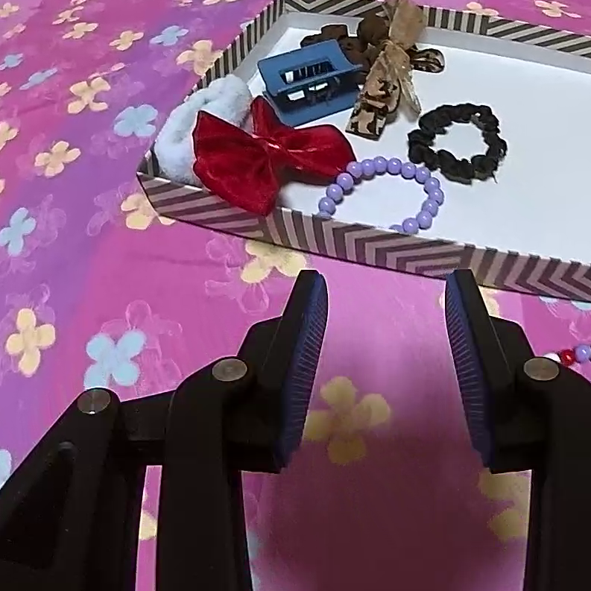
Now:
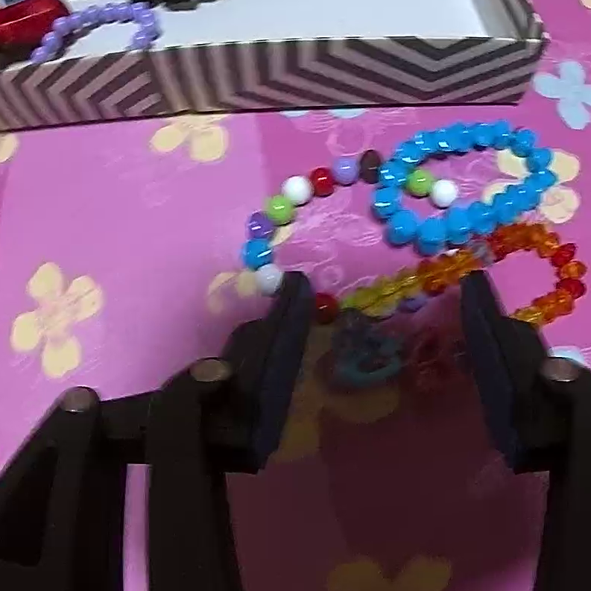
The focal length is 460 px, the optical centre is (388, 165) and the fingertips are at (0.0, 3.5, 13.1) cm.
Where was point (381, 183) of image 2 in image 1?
out of view
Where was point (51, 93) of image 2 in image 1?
[364, 245]
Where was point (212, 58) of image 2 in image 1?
[515, 262]
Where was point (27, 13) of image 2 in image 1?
[315, 142]
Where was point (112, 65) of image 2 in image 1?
[434, 247]
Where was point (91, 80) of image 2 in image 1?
[407, 249]
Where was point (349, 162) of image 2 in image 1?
[586, 348]
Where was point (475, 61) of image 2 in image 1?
out of view
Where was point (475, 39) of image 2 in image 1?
out of view
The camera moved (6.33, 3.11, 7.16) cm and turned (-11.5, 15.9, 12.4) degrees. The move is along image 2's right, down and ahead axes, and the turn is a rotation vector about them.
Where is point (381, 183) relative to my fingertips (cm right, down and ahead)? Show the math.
Match in image 1: out of view, so can't triangulate
Depth by eye ~ 15.0 cm
Right of the camera = (x - centre x) * depth / focal length = (381 - 388) * 15.0 / 460 = -0.2 cm
Down from the camera = (y - centre y) * depth / focal length = (183 - 165) * 15.0 / 460 = 0.6 cm
Offset = (right, down, depth) - fingertips = (-0.2, 0.6, 15.0) - (0.0, 3.5, 13.1) = (-0.2, -2.9, 1.9) cm
Is that point where the fingertips would close? no
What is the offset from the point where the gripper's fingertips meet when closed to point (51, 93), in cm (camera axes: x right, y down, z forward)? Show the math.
Match in image 1: (364, 245)
Lens distortion: too large to triangulate
Depth by eye ~ 14.0 cm
Right of the camera ~ -13.0 cm
Down from the camera ~ -2.8 cm
Offset = (right, down, depth) - fingertips = (-13.0, -2.8, 14.0) - (0.0, 3.5, 13.1) = (-13.0, -6.3, 0.9) cm
Is that point where the fingertips would close? no
